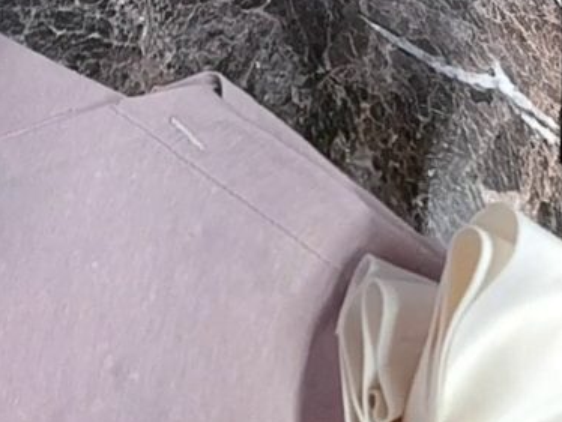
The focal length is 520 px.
What's the range from the camera to the spot at pixel x=283, y=153 in cm?
10.5 centimetres
What's the spatial distance between the spot at pixel x=283, y=153 and the spot at pixel x=550, y=314 in cm?
6.1 centimetres
What is the depth value of the spot at pixel x=78, y=119 in cm?
9.3 centimetres
How much is the distance from the spot at pixel x=490, y=81 to the spot at pixel x=90, y=152 in cm?
11.2 centimetres
Which one is more distant from the lens: the spot at pixel x=90, y=152 or the spot at pixel x=490, y=81?
the spot at pixel x=490, y=81
